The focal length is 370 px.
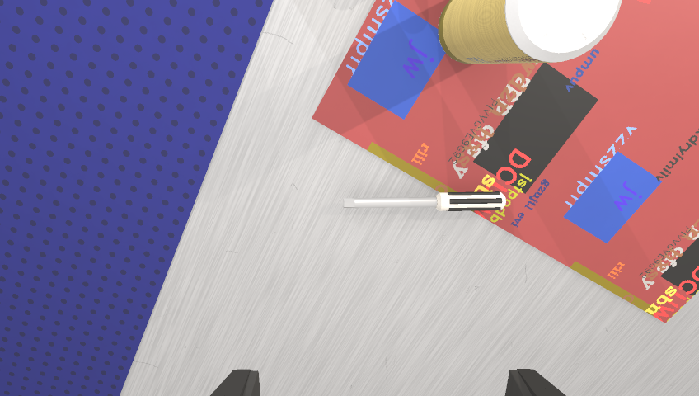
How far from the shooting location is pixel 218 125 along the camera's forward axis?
1.101 m

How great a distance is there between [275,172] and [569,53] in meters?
0.234

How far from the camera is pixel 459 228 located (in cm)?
35.1

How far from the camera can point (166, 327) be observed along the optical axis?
38.1cm

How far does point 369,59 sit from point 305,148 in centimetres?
9.1

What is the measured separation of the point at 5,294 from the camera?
1278 millimetres

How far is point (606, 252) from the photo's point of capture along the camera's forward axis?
36.0 cm

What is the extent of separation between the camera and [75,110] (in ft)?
3.539

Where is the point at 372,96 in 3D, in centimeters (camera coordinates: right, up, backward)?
(1.9, 8.3, -30.7)

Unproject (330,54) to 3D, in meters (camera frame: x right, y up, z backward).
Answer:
(-0.015, 0.115, -0.297)

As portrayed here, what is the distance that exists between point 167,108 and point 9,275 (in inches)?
32.53

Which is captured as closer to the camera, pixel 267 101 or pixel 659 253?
pixel 267 101

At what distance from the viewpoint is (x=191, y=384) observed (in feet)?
1.337

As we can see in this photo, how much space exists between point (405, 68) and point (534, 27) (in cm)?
14.0

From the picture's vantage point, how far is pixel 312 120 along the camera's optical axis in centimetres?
31.4

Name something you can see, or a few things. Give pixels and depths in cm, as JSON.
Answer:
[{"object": "screwdriver", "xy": [437, 201], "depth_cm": 32.4}, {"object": "can", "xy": [523, 29], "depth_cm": 16.8}]

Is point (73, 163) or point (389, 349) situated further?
point (73, 163)

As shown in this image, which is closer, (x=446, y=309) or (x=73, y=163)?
(x=446, y=309)
